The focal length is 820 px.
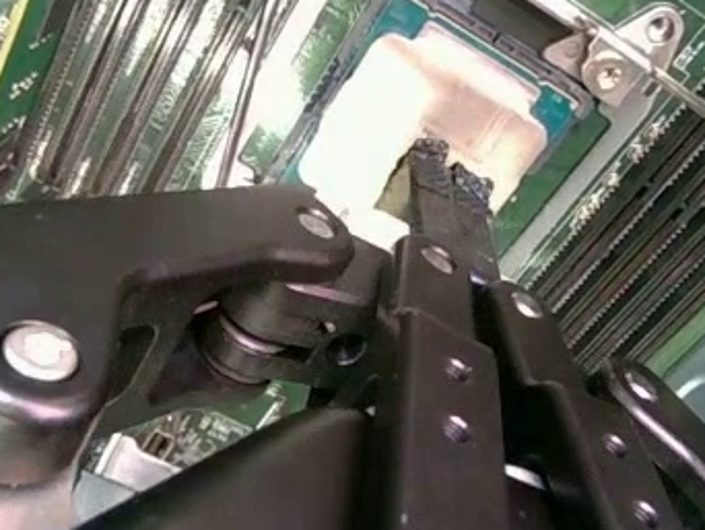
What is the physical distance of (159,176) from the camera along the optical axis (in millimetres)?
188

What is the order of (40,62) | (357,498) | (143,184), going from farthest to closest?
(143,184) → (40,62) → (357,498)

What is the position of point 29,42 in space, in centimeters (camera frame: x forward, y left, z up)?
(15.0, 5.9, 4.1)

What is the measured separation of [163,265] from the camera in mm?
89

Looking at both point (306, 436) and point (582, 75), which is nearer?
point (306, 436)

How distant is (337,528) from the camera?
0.073m

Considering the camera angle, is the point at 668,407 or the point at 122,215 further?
the point at 668,407

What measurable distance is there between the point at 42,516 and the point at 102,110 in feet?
0.412

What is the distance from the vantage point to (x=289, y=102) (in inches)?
6.94

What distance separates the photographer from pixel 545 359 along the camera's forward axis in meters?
0.113

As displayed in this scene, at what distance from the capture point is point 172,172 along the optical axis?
18.7 centimetres

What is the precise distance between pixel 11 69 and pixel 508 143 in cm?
9.8

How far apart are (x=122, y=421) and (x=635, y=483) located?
6.0 centimetres

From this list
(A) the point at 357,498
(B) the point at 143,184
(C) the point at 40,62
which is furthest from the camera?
(B) the point at 143,184

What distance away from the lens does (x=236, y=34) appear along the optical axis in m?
0.169

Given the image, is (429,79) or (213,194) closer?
(213,194)

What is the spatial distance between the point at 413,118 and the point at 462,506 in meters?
0.111

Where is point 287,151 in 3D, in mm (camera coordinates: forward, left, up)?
(181, 14, 25)

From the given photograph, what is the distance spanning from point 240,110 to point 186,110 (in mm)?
12

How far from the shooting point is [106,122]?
0.180 meters

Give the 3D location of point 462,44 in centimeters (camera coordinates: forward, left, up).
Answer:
(16.3, -2.2, 4.4)

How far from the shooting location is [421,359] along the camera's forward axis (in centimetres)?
9.1

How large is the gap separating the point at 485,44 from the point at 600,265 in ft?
0.203
